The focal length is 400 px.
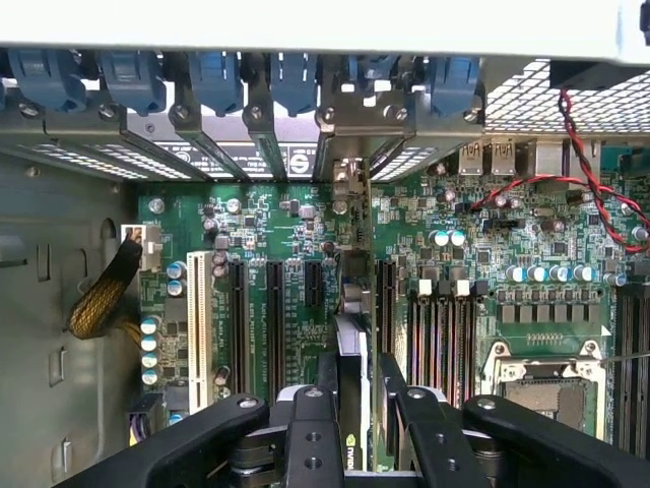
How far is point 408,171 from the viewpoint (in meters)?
0.181

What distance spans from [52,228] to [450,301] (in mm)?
193

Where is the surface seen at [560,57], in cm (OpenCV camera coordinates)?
(4.4, -3.6, 7.4)

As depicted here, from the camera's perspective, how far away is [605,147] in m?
0.216

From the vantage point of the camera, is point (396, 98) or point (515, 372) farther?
point (515, 372)

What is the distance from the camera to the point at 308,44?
7.1 centimetres

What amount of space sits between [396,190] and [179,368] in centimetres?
15.6

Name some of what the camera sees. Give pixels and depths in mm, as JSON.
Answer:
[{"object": "gpu", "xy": [350, 357], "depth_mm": 136}, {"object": "blue slot latches", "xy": [295, 82], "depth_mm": 100}]

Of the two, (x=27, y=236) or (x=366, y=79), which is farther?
(x=27, y=236)

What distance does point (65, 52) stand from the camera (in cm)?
9.5

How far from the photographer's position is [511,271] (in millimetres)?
223

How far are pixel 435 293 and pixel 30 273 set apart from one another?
180mm

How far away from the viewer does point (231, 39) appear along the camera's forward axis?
70 mm

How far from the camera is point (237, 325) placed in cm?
21.8

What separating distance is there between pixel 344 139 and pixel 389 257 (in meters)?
0.115

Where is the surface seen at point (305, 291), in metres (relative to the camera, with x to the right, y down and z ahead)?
(-0.010, 0.023, 0.218)

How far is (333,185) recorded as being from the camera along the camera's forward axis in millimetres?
220

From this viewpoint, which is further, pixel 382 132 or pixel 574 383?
pixel 574 383
